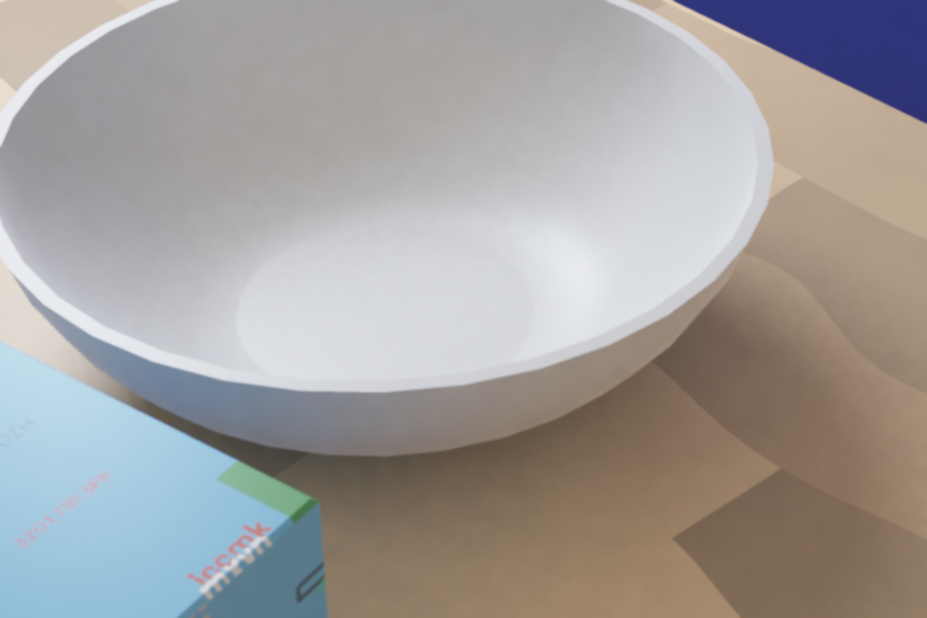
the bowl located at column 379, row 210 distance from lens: 434 mm
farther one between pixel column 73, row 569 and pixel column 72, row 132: pixel column 72, row 132
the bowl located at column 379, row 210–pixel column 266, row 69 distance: 41 mm
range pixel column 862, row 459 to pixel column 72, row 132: 174 mm
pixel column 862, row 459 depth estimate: 374 mm
